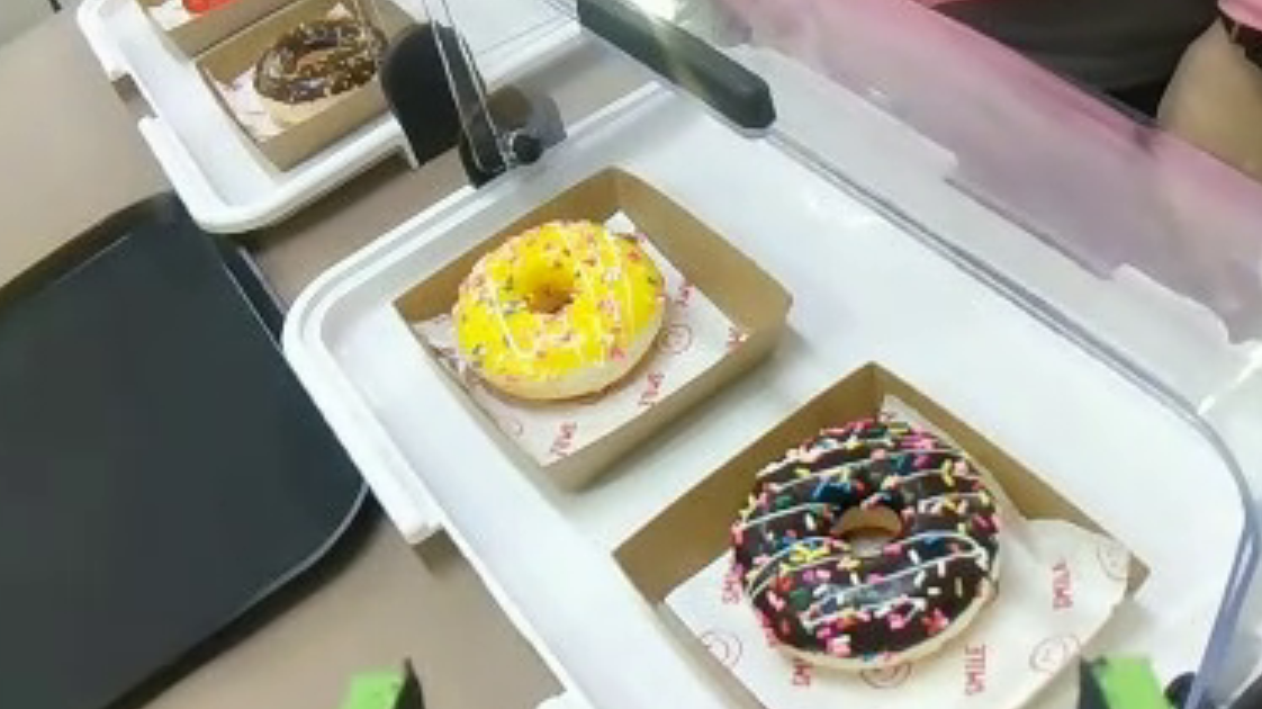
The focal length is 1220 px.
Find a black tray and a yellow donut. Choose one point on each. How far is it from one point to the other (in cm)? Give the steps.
Black tray: pixel (106, 474), depth ≈ 55.6 cm
Yellow donut: pixel (561, 305), depth ≈ 53.6 cm
Difference in the image plane ≈ 25.0 cm
Depth difference = 55.6 − 53.6 = 2.0 cm
Distance = √(difference in the image plane² + depth difference²) = √(25.0² + 2.0²) = 25.1 cm
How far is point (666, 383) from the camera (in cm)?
51.7
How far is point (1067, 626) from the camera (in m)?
0.397
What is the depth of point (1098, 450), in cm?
45.4
